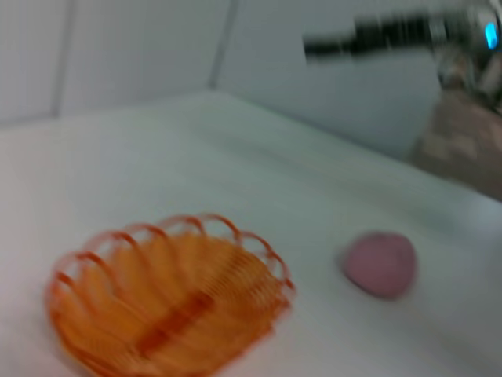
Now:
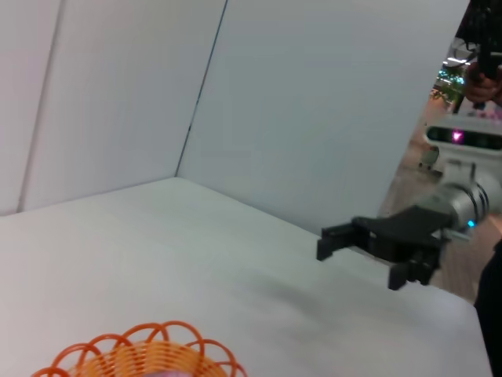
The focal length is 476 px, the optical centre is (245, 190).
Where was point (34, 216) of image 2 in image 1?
[65, 121]
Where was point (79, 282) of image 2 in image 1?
[114, 184]
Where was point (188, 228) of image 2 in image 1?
[222, 137]
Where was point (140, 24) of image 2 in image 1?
out of view
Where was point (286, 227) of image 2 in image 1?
[324, 138]
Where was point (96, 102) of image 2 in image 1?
out of view
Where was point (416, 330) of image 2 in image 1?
[461, 237]
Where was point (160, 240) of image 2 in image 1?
[194, 147]
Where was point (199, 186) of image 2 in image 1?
[232, 97]
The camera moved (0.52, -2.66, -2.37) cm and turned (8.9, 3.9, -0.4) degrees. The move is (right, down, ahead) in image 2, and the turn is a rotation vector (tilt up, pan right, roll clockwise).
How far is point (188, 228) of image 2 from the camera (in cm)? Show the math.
Same point in image 1: (222, 137)
Lens distortion: small
Corrected for the turn = (222, 137) rotated by (-8.9, -3.9, 0.4) degrees = (190, 211)
Parallax in y = 211 - 228 = -17 px
Pixels from centre = 211 - 190 = 21 px
Depth = (focal length · move down - pixels from centre · move ahead) / parallax = (476 · (-2.66) - 21 · (-2.37)) / (-17) = (-1266.16 - (-49.77)) / (-17) = -1216.39 / (-17) = 71.6 cm
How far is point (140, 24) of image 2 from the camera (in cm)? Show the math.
Same point in image 1: out of view, so can't triangulate
Estimated depth ≈ 65.5 cm
